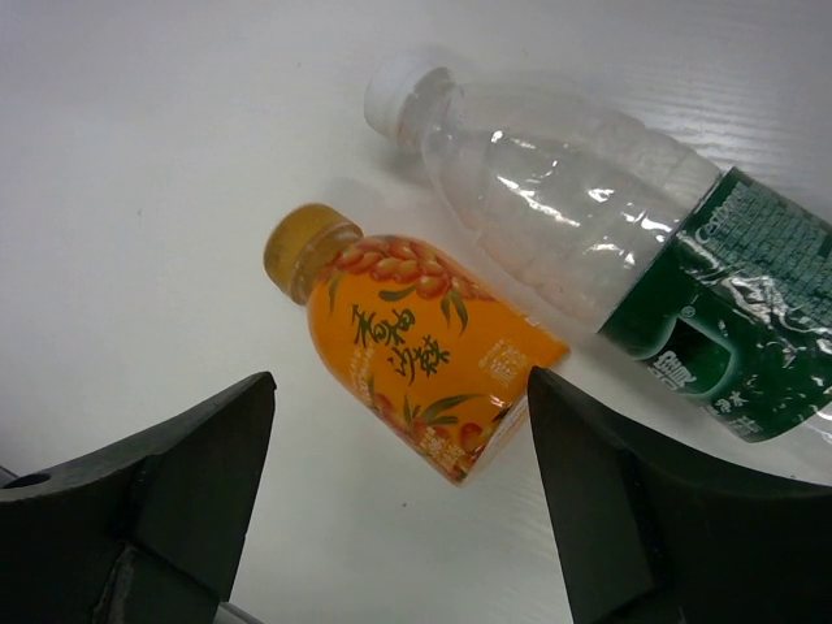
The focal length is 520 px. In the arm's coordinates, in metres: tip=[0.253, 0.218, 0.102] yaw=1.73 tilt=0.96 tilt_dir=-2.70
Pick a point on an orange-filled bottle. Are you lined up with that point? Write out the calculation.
Orange-filled bottle: pixel (416, 338)
Going straight down, the gripper lands at: (411, 379)
Gap right in the picture ~ 0.002 m
Gap up in the picture ~ 0.013 m
Picture right, in the arm's axes = (cos(yaw), sin(yaw)) = (cos(1.73), sin(1.73)) = (-0.159, 0.987)
Picture up, in the arm's axes = (-sin(yaw), cos(yaw)) = (-0.987, -0.159)
Move = gap right * picture right + gap up * picture up = 0.002 * (-0.159, 0.987) + 0.013 * (-0.987, -0.159) = (-0.013, 0.000) m
New position = tip + move = (0.253, 0.218) + (-0.013, 0.000) = (0.240, 0.218) m
Distance to move = sqrt((-0.013)**2 + 0.000**2) = 0.013 m
Lined up (within 0.02 m)? 0.013 < 0.02, so yes
